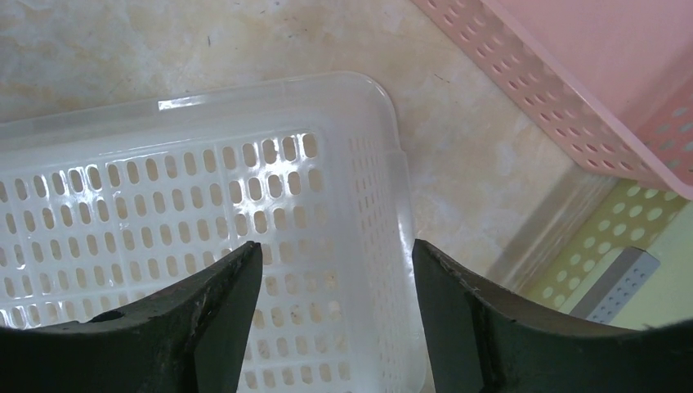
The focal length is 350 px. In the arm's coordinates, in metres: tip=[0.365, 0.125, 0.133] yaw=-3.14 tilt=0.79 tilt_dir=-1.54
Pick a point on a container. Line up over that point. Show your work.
Container: at (587, 60)
Spot straight below the gripper: (344, 214)
Offset right in the picture ≈ 0.170 m
Offset up in the picture ≈ 0.111 m
Picture right, in the arm's axes = (cos(yaw), sin(yaw)) = (cos(-3.14), sin(-3.14)) = (-1.000, -0.002)
Picture up, in the arm's axes = (-sin(yaw), cos(yaw)) = (0.002, -1.000)
Move = offset right * picture right + offset up * picture up = 0.170 * (-1.000, -0.002) + 0.111 * (0.002, -1.000) = (-0.170, -0.111) m
New position = tip + move = (0.365, 0.125) + (-0.170, -0.111) = (0.195, 0.014) m
Length of the move = sqrt((-0.170)^2 + (-0.111)^2) = 0.203 m
Lined up to begin with (within 0.02 m)? 0.203 >= 0.02, so no
